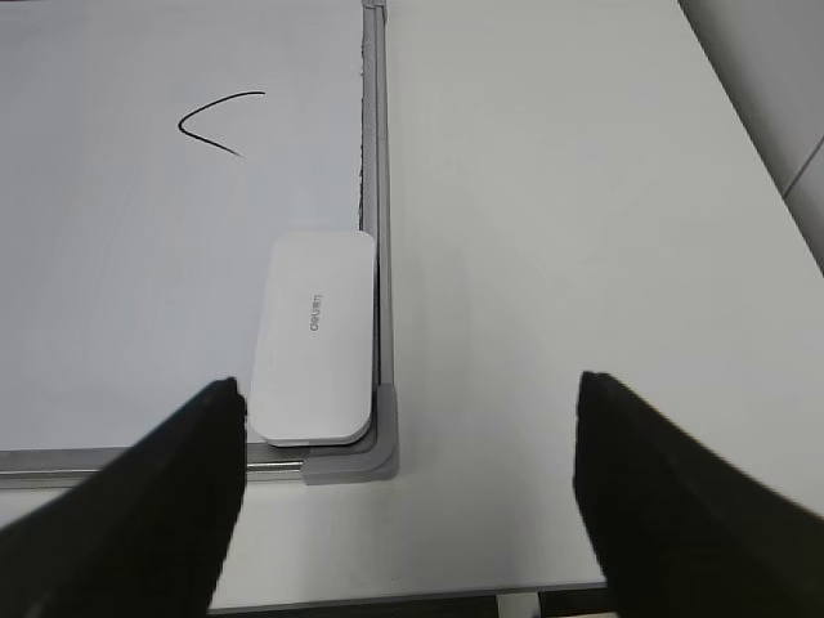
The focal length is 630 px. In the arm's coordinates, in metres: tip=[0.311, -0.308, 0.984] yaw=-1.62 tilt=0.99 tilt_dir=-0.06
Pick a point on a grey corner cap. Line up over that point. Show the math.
Grey corner cap: pixel (368, 456)
Where the gripper would land: (394, 578)
Error right in the picture: about -0.014 m
Error up in the picture: about 0.052 m
Picture right, in the arm's axes = (cos(yaw), sin(yaw)) = (cos(-1.62), sin(-1.62)) = (-0.049, -0.999)
Picture up, in the arm's axes = (-sin(yaw), cos(yaw)) = (0.999, -0.049)
Move = error right * picture right + error up * picture up = -0.014 * (-0.049, -0.999) + 0.052 * (0.999, -0.049) = (0.053, 0.011) m
New position = tip + move = (0.311, -0.308) + (0.053, 0.011) = (0.364, -0.297) m
Distance to move = sqrt(0.053^2 + 0.011^2) = 0.054 m
Lined up before the move (within 0.02 m)? 0.054 >= 0.02, so no
